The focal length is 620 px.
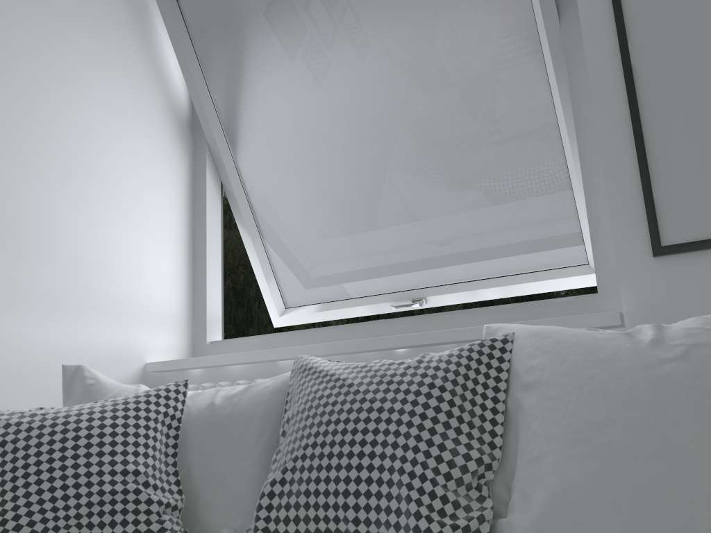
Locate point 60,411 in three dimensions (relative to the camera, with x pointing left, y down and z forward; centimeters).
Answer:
(59, 29, 123)

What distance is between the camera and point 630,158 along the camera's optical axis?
1.42 metres

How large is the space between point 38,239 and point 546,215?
1.50 m

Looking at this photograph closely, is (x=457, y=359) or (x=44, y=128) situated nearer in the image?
(x=457, y=359)

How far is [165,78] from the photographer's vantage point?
226 cm

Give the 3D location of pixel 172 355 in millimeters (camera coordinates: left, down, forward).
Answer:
(620, 302, 2086)

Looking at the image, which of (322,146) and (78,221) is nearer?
(78,221)

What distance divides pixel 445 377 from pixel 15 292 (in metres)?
1.20

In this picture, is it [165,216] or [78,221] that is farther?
[165,216]

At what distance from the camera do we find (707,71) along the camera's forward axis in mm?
1357

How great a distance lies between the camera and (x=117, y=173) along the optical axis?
78.8 inches

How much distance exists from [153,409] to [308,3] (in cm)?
138

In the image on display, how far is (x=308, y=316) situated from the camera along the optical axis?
94.7 inches

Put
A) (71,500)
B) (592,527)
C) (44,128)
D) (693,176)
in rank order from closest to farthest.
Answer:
(592,527)
(71,500)
(693,176)
(44,128)

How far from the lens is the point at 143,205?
2.08 metres

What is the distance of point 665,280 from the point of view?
134 cm

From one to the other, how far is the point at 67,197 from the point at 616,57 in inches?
60.9

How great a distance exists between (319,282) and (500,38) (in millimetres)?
1077

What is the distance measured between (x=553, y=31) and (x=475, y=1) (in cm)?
25

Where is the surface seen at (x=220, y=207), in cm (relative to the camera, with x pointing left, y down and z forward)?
(51, -22, 232)

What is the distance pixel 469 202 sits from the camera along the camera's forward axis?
79.3 inches

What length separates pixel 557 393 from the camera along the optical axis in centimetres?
96

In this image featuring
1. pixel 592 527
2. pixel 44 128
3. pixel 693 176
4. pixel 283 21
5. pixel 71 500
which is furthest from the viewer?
pixel 283 21
